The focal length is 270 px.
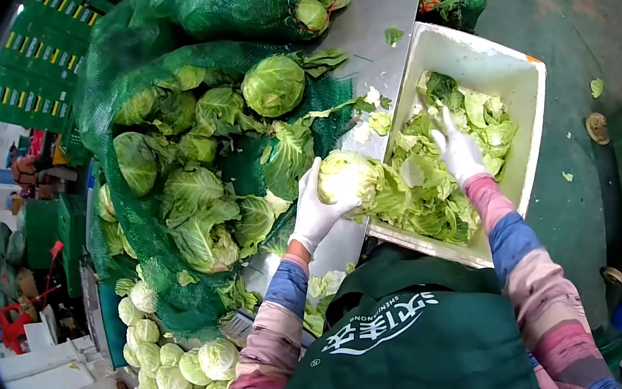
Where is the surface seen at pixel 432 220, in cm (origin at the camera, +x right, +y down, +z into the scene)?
(34.9, 7.7, 70.4)

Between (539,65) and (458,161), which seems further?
(539,65)

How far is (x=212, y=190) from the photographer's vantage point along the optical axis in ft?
1.971

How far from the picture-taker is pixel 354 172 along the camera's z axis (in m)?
0.457

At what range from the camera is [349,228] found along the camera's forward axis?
57.2cm

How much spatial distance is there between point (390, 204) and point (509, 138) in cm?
56.2

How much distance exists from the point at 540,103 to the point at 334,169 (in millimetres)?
623

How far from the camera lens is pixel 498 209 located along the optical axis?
1.030 ft

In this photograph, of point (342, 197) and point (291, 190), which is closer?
point (342, 197)

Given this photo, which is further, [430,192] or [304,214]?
[430,192]

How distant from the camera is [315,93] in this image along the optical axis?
0.580 metres

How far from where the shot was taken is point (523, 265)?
0.249 metres

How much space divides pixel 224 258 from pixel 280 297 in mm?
261

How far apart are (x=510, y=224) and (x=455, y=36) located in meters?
0.634

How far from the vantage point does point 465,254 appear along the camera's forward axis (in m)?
0.579

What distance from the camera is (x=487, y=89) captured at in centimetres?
80.4

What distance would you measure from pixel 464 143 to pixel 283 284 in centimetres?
37.9

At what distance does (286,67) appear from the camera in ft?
1.745

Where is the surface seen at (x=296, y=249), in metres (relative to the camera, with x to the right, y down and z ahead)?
(-0.025, 0.088, 0.416)

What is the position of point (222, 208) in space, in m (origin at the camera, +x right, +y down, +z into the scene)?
(-0.196, 0.029, 0.559)

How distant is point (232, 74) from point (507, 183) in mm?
856
